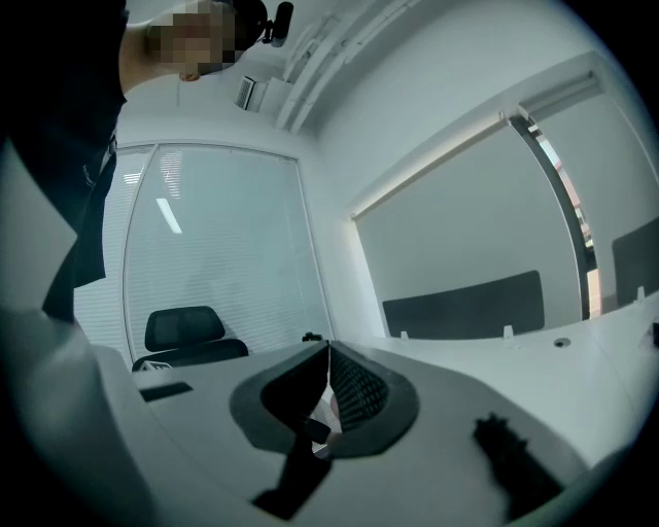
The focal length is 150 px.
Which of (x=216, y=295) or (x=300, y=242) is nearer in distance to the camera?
(x=216, y=295)

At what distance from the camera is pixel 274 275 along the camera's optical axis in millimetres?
901

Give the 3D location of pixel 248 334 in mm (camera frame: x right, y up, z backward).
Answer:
(-431, -376, -722)

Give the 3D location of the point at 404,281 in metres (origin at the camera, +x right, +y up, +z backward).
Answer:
(0.492, -0.129, -0.988)

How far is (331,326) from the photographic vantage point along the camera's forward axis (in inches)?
39.38

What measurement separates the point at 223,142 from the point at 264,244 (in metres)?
0.940

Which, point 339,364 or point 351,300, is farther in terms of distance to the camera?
point 351,300

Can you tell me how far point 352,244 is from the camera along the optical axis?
129.5 cm

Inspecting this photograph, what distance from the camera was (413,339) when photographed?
30.01 inches

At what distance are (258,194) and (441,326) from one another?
136.7cm

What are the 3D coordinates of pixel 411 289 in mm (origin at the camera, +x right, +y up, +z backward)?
(524, -179, -944)

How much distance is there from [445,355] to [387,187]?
3.490ft

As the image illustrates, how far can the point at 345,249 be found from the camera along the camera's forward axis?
124.6 cm

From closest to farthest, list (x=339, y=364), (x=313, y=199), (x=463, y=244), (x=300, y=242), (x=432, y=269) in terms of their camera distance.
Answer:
(x=339, y=364), (x=463, y=244), (x=432, y=269), (x=300, y=242), (x=313, y=199)

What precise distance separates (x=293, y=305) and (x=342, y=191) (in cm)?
97.6

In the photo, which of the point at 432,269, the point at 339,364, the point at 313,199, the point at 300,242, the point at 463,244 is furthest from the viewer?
the point at 313,199

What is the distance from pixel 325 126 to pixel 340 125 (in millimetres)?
313

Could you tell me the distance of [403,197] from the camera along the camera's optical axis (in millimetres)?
950

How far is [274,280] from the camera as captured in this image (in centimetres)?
89.2

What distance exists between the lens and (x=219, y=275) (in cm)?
72.7

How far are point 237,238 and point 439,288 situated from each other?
3.992 ft

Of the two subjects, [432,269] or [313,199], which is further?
[313,199]

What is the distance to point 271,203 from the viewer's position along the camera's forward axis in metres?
1.033
